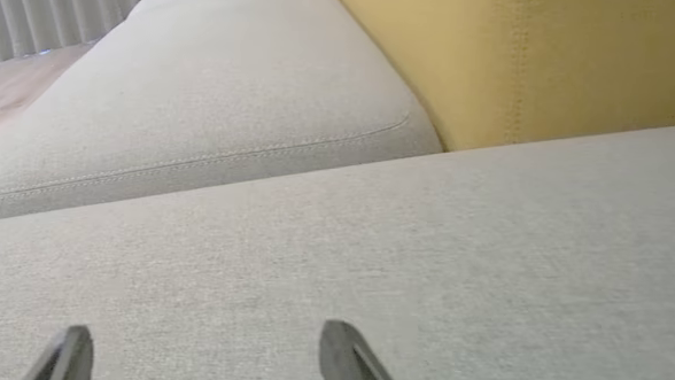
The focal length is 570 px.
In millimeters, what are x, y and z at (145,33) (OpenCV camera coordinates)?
(-347, -286, 1042)

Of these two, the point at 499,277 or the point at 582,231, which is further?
the point at 582,231

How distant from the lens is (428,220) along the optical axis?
1.030ft

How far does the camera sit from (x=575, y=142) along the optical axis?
0.42m

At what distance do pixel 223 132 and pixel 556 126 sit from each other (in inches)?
11.76

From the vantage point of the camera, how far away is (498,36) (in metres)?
0.54

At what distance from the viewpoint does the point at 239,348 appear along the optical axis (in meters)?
0.22

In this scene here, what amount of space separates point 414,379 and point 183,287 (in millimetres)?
121

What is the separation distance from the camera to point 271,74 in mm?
701

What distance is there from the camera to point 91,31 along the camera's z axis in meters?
3.46

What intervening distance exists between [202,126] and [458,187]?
1.084 ft

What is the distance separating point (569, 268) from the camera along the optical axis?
0.877ft

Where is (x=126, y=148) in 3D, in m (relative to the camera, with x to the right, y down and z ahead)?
(-0.219, -0.047, 0.584)

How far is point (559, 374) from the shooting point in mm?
209

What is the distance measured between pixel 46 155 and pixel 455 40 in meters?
0.43

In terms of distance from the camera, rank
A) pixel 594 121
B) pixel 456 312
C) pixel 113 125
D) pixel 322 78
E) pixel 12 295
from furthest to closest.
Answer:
pixel 322 78 > pixel 113 125 > pixel 594 121 > pixel 12 295 > pixel 456 312

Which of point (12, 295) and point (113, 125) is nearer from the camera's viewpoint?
point (12, 295)

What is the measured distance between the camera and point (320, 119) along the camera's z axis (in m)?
0.60

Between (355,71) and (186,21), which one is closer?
(355,71)

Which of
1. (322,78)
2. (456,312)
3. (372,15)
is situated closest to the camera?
(456,312)

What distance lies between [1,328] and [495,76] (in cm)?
45.9

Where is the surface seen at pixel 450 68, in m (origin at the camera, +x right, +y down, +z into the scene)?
(0.106, -0.116, 0.630)

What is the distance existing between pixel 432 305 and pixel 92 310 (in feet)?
0.51
